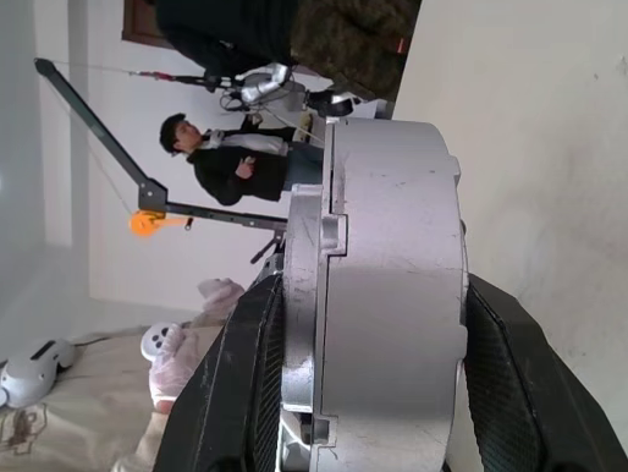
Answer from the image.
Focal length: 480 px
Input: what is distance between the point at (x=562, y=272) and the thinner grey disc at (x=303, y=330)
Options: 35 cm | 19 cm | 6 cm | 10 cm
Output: 19 cm
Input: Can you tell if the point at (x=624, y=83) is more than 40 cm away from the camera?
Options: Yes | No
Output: No
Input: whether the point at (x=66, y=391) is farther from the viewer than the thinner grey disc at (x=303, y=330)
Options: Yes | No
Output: Yes
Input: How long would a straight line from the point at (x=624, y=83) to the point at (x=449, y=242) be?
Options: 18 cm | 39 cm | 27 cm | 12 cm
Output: 18 cm
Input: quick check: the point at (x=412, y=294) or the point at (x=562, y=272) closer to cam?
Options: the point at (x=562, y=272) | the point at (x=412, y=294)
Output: the point at (x=412, y=294)
